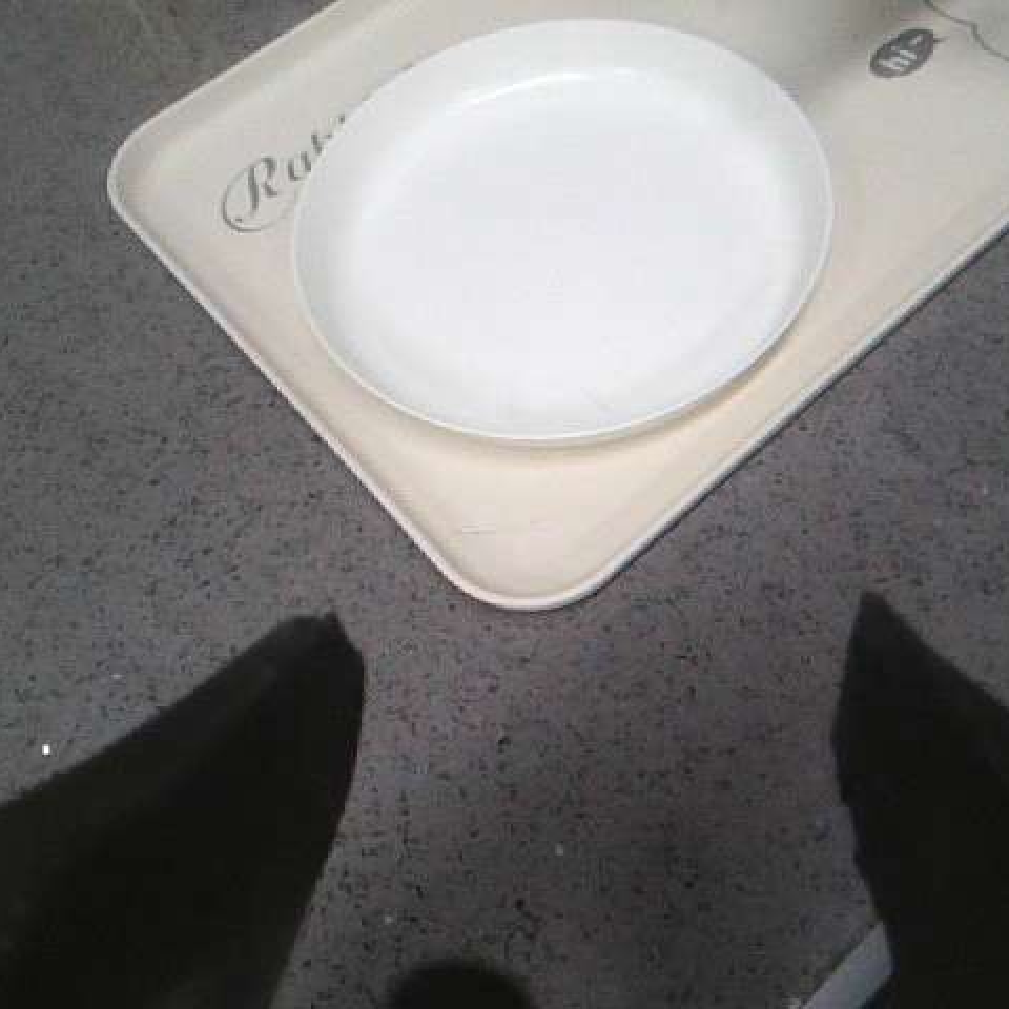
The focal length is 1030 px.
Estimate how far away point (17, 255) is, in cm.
39.6
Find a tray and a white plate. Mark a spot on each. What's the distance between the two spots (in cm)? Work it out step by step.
Tray: at (949, 110), depth ≈ 37.9 cm
White plate: at (562, 230), depth ≈ 37.0 cm
Gap in the image plane ≈ 14.8 cm
Depth gap = 37.9 − 37.0 = 0.9 cm
Distance = √(gap in the image plane² + depth gap²) = √(14.8² + 0.9²) = 14.8 cm
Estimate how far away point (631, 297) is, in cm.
35.2
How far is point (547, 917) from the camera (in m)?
0.264
